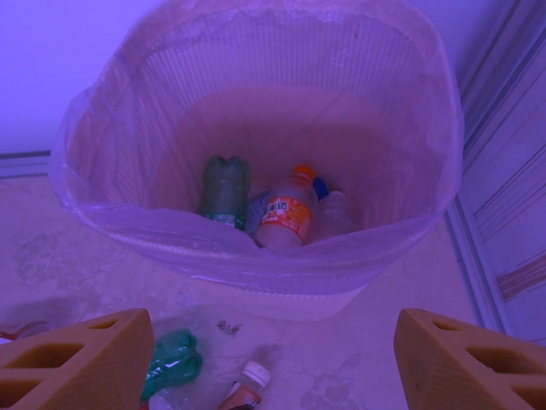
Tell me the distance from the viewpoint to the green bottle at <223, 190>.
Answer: 402 mm
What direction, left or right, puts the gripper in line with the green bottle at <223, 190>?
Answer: left
